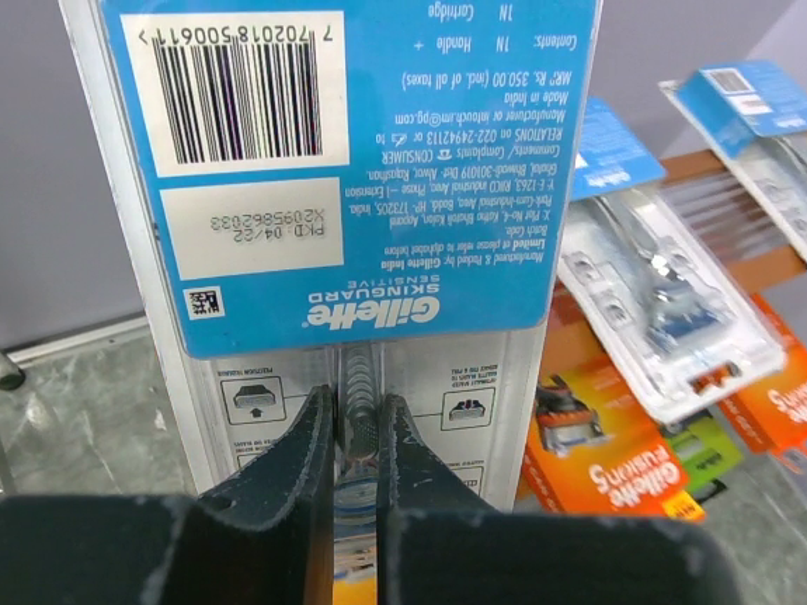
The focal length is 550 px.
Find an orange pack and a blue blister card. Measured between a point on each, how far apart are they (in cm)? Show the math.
Orange pack: pixel (785, 414), depth ≈ 41.7 cm
Blue blister card: pixel (354, 164), depth ≈ 10.4 cm
Gap across the image ≈ 32.4 cm
Depth gap = 41.7 - 10.4 = 31.3 cm
Straight-line distance = sqrt(gap across the image^2 + depth gap^2) = sqrt(32.4^2 + 31.3^2) = 45.0 cm
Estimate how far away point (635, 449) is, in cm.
37.4
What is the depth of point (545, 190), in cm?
11.1
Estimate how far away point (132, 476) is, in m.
0.468
